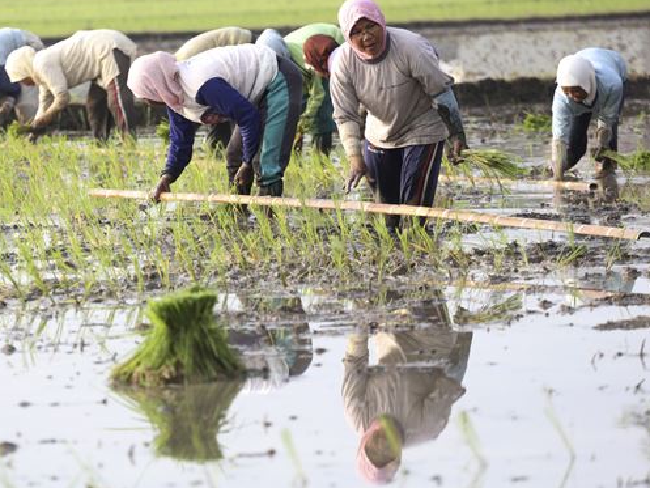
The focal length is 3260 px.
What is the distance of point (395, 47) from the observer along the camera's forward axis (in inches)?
568

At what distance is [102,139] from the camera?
24.7 meters

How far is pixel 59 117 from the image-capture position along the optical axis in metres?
30.2

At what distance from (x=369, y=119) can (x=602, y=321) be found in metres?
3.94

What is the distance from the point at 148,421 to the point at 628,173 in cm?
1069

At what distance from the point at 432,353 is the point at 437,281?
8.34 feet

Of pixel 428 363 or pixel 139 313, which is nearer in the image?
pixel 428 363

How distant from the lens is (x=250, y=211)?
17844 mm

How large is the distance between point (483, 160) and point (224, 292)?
350 centimetres

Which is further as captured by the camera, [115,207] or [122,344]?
[115,207]

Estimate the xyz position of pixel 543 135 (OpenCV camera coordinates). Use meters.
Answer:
(1.73, -0.86, 25.78)

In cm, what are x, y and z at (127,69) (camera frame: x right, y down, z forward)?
(-143, -126, 2359)

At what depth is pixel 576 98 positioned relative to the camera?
62.4 ft

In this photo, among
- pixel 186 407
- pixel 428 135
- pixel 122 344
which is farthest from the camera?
pixel 428 135

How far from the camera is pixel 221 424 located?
30.7ft

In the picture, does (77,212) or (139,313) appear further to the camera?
(77,212)

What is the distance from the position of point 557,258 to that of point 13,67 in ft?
33.6

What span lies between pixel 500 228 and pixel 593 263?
1.50 m

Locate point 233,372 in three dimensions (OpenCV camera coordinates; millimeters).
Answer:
(-290, 406, 10336)

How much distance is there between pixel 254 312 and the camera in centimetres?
1241

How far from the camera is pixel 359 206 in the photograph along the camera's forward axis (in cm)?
1491

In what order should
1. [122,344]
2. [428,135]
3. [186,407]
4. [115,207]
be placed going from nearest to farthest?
[186,407]
[122,344]
[428,135]
[115,207]

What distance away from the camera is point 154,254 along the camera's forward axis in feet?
49.6
